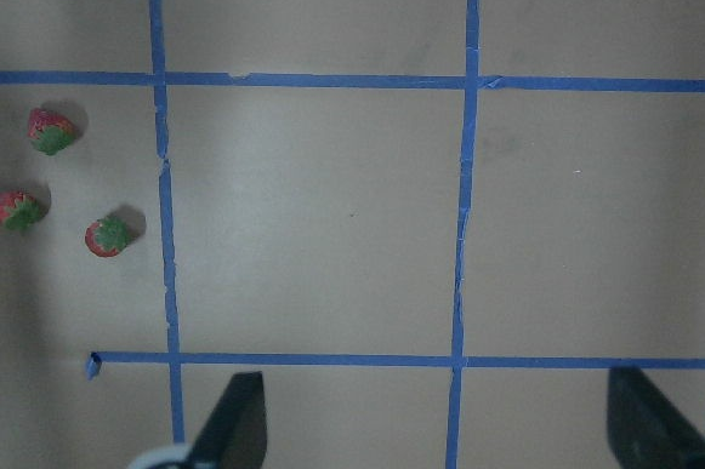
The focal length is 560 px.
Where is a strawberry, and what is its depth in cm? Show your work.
Pixel: (50, 130)
Endpoints: (40, 150), (58, 114)
Span in the image = sqrt((58 - 40)**2 + (150 - 114)**2) = 40 px
Physical span ~ 3.0 cm
Distance from the camera = focal length * physical span / span in the image = 560 * 3.0 / 40 = 42.0 cm
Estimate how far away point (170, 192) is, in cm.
45.8
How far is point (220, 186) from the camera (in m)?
0.46
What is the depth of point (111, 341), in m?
0.48
